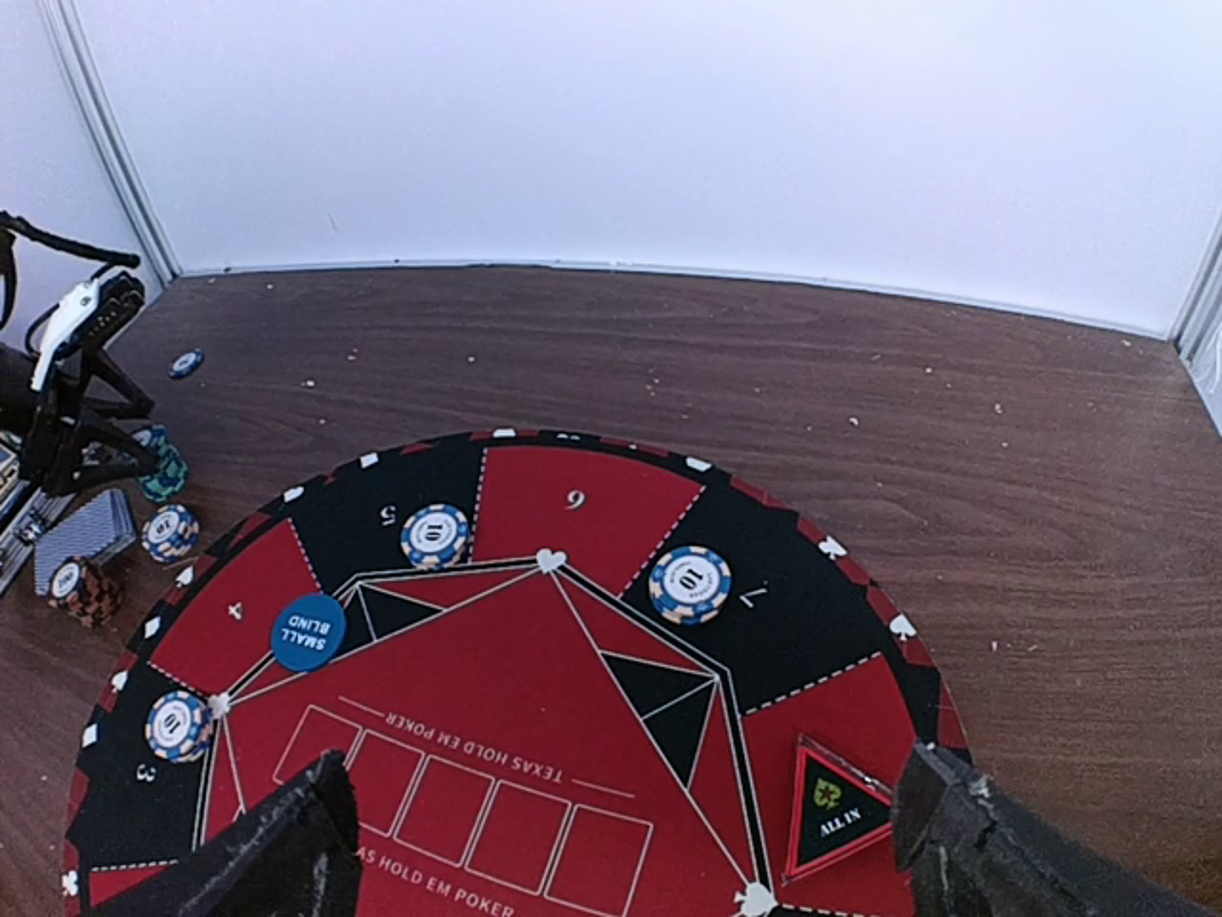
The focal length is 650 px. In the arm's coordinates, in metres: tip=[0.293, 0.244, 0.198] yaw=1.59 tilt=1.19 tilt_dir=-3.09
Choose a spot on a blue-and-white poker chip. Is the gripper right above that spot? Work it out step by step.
Blue-and-white poker chip: pixel (434, 535)
Where the gripper would land: (671, 899)
Gap right in the picture ≈ -0.124 m
Gap up in the picture ≈ 0.190 m
Picture right, in the arm's axes = (cos(yaw), sin(yaw)) = (cos(1.59), sin(1.59)) = (-0.019, 1.000)
Picture up, in the arm's axes = (-sin(yaw), cos(yaw)) = (-1.000, -0.019)
Move = gap right * picture right + gap up * picture up = -0.124 * (-0.019, 1.000) + 0.190 * (-1.000, -0.019) = (-0.188, -0.128) m
Goal = tip + move = (0.293, 0.244) + (-0.188, -0.128) = (0.105, 0.116) m
Distance to move = sqrt((-0.188)^2 + (-0.128)^2) = 0.227 m
Lined up (within 0.02 m)? 0.227 >= 0.02, so no
